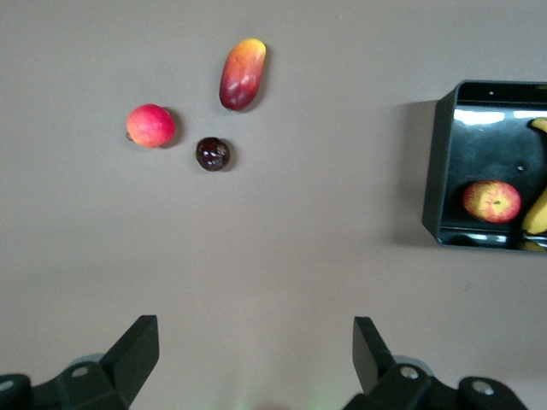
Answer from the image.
<question>distance from camera to the point at (122, 183)? Tell me briefly.</question>
<answer>I'd estimate 25.6 inches.</answer>
<question>The point at (167, 49) — depth? Tell me briefly.</question>
<answer>Estimated at 23.5 inches.</answer>
<question>Where along the depth axis is the point at (472, 190), counting from the camera? Tell me briefly.</question>
<answer>Somewhere near 21.2 inches.</answer>
